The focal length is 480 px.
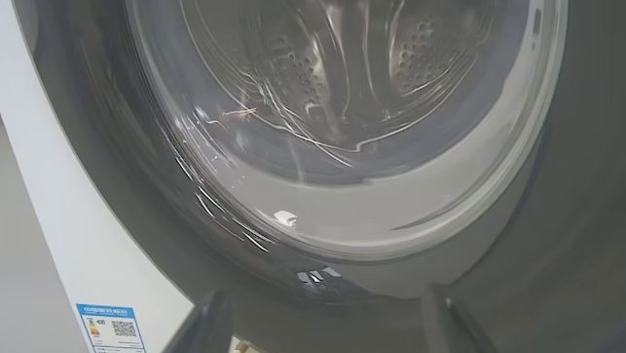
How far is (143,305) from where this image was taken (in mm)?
550

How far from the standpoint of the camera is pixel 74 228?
1.654 feet

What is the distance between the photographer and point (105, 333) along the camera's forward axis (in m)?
0.577

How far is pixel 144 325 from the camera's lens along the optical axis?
1.851ft

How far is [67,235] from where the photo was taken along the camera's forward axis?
20.01 inches

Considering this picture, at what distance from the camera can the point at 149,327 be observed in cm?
56.5

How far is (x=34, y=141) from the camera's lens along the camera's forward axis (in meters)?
0.457

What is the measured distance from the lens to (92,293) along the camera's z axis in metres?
0.544

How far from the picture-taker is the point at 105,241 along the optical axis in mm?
509
